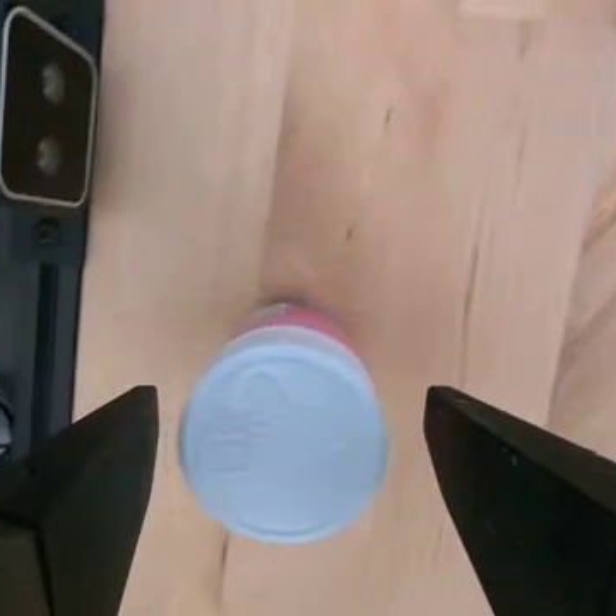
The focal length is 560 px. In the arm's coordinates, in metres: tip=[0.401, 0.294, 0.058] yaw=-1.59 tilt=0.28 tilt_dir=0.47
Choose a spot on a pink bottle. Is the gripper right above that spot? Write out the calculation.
Pink bottle: at (284, 437)
Where the gripper would land: (299, 407)
Error right in the image ~ -0.002 m
Error up in the image ~ 0.000 m
Image right, in the arm's axes = (cos(yaw), sin(yaw)) = (cos(-1.59), sin(-1.59)) = (-0.019, -1.000)
Image up, in the arm's axes = (-sin(yaw), cos(yaw)) = (1.000, -0.019)
Move = error right * image right + error up * image up = -0.002 * (-0.019, -1.000) + 0.000 * (1.000, -0.019) = (0.000, 0.002) m
Target = tip + move = (0.401, 0.294) + (0.000, 0.002) = (0.401, 0.296) m
Distance to move = sqrt(0.000**2 + 0.002**2) = 0.002 m
Lined up (within 0.02 m)? 0.002 < 0.02, so yes
